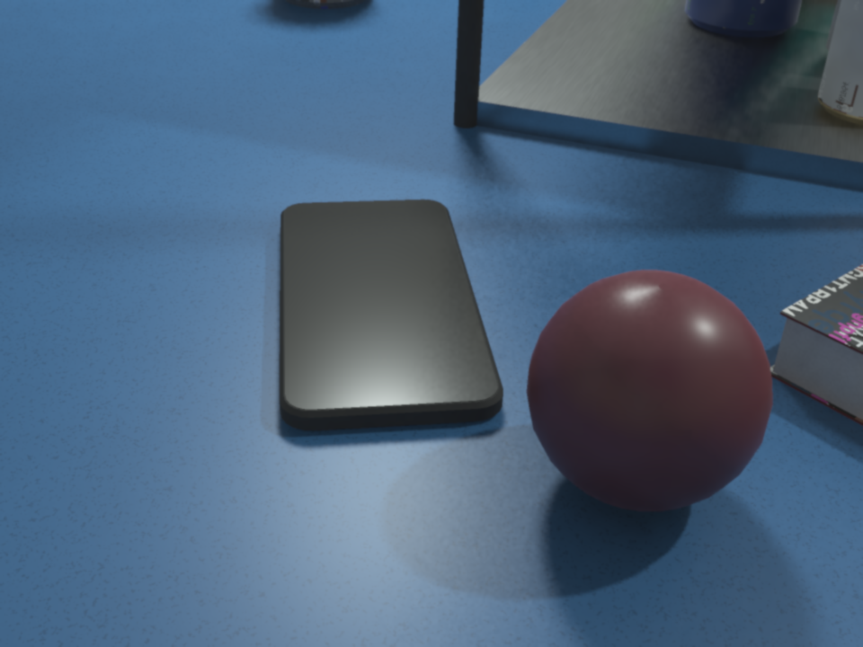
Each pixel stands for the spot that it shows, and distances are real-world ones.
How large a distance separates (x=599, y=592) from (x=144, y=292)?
210mm

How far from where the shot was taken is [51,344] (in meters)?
0.346

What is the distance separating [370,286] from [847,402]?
16.9cm

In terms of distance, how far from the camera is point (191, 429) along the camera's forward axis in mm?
309

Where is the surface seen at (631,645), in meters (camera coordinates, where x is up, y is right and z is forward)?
(-0.079, 0.049, 0.244)

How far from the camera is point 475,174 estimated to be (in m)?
0.476

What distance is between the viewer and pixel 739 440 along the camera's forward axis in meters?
0.252

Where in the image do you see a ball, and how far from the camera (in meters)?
(649, 390), 0.245 meters

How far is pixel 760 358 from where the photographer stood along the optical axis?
10.15 inches

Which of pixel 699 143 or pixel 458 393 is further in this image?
pixel 699 143

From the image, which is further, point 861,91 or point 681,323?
point 861,91

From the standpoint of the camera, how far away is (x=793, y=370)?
33.6 centimetres

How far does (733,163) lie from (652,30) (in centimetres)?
18.5

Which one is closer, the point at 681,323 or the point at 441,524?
the point at 681,323

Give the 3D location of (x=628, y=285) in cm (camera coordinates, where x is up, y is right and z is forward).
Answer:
(1.0, 5.2, 26.2)

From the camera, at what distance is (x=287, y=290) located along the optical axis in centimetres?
36.5

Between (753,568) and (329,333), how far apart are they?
0.156m

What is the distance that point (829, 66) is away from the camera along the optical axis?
0.511 m
